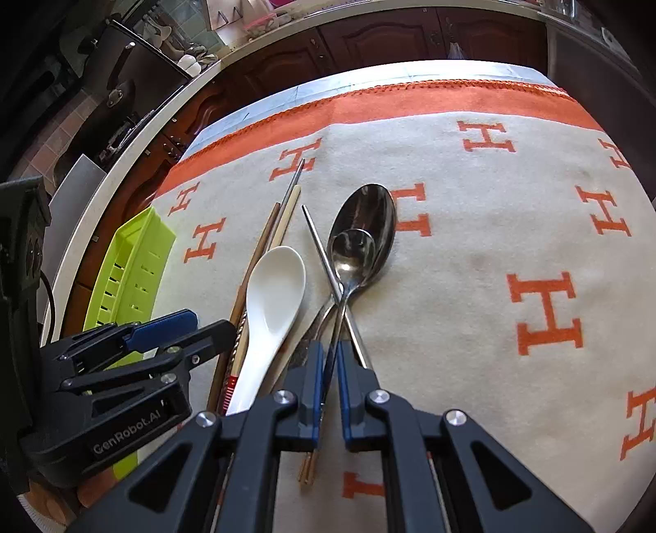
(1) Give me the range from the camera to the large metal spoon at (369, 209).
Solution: 13.2cm.
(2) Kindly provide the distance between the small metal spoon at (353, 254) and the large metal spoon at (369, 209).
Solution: 2.7cm.
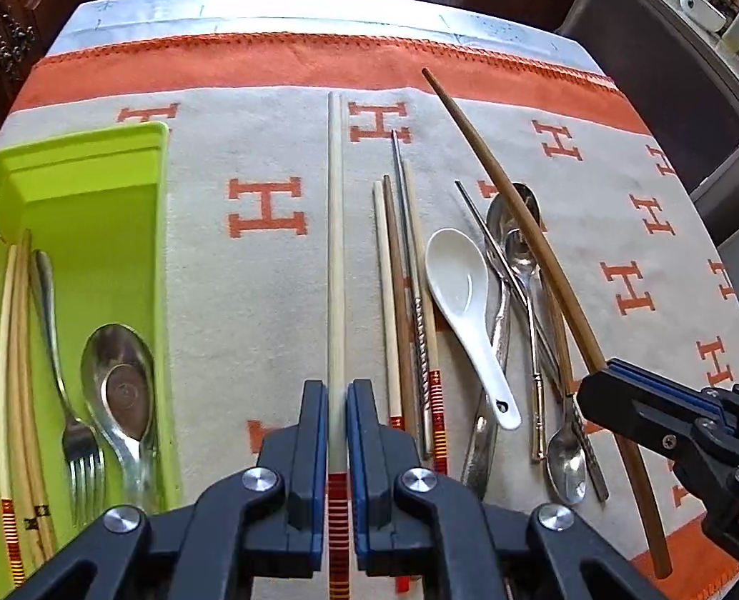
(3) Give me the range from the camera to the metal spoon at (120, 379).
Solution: 18.3cm.
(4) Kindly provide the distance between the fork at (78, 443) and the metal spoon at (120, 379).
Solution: 4.0cm.
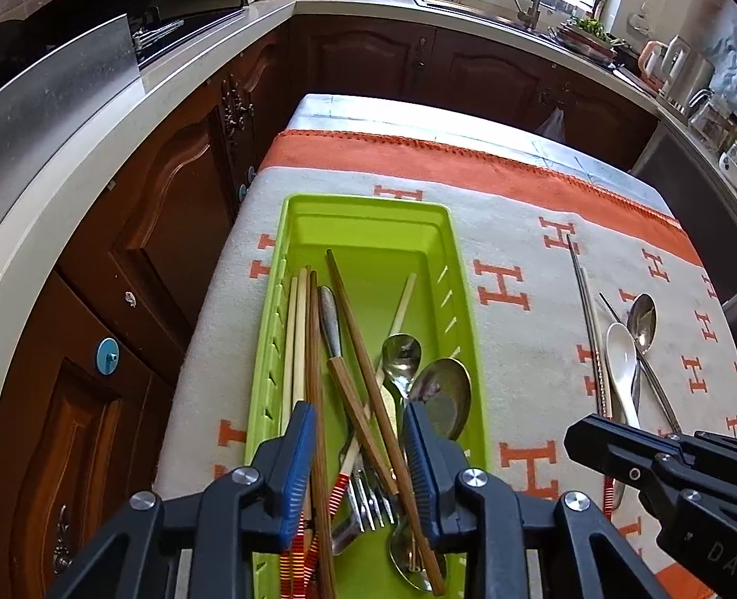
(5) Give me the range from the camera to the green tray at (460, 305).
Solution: 20.3cm.
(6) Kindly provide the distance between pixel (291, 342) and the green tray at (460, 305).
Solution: 10.6cm.
